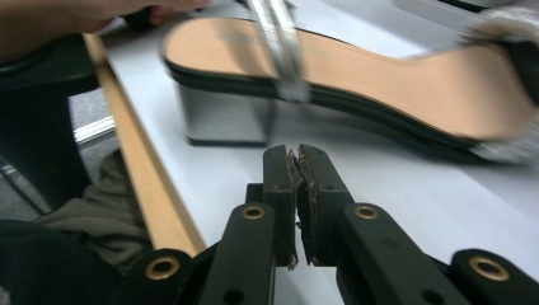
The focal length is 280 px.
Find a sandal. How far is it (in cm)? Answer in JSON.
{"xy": [451, 98], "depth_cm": 14.5}
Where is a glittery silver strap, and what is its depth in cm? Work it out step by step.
Pixel: (285, 50)
Endpoints: (270, 54), (298, 44)
Size in pixels = sqrt((298 - 270)^2 + (54 - 44)^2) = 30 px
Physical size: about 1.2 cm
Distance = focal length * physical size / size in pixels = 280 * 1.2 / 30 = 11.2 cm
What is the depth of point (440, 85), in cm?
15.0
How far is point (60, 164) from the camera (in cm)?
36.2
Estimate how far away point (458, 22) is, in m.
0.215
